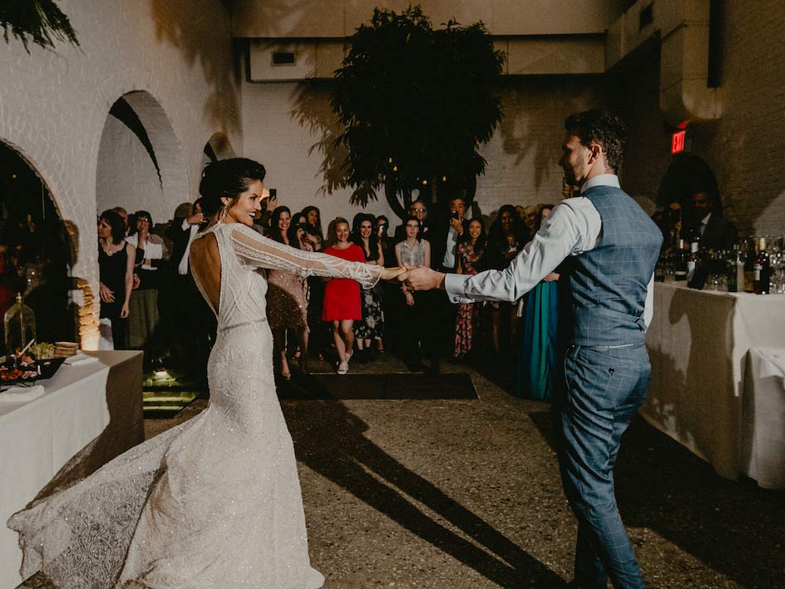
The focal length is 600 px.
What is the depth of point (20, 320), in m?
3.19
